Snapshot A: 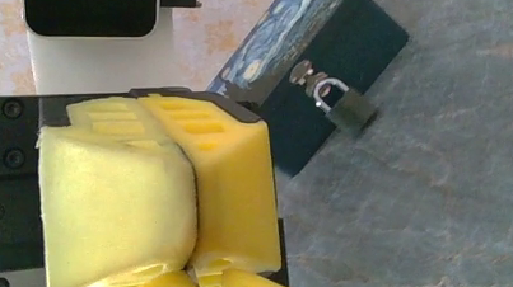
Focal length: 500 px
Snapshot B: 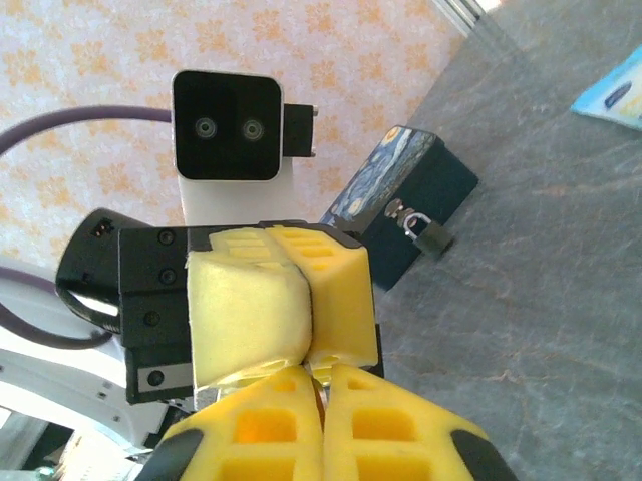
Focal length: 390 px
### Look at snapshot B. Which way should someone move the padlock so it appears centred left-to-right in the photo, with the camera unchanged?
Left.

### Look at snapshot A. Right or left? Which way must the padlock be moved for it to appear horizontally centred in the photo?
Left.

